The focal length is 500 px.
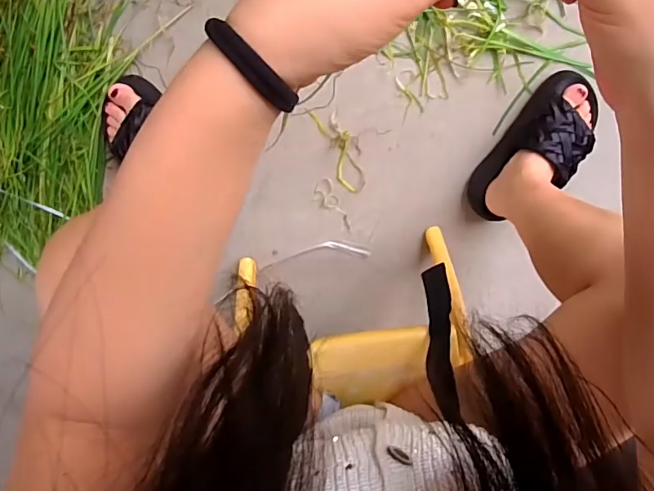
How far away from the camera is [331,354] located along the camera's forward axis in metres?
0.527

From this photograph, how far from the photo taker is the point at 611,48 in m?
0.157

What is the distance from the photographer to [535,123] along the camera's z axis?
24.40 inches

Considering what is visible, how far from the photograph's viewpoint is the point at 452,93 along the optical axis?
26.25 inches

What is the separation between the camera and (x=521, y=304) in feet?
2.783

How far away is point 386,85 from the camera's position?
65.7 cm
